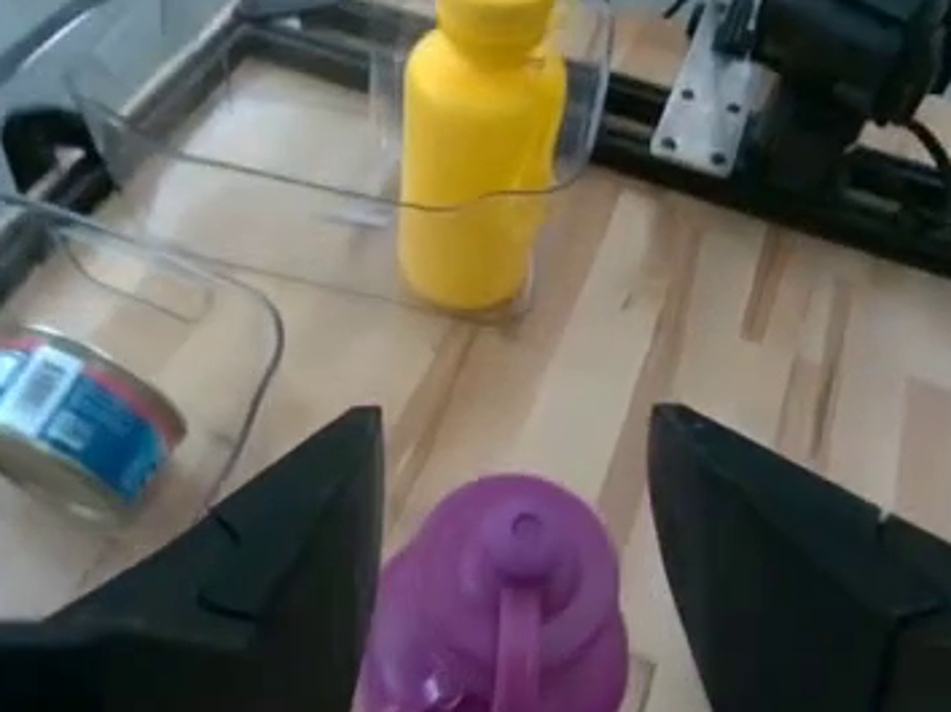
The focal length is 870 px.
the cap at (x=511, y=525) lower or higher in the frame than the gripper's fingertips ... lower
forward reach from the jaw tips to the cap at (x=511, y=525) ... 2.4 inches
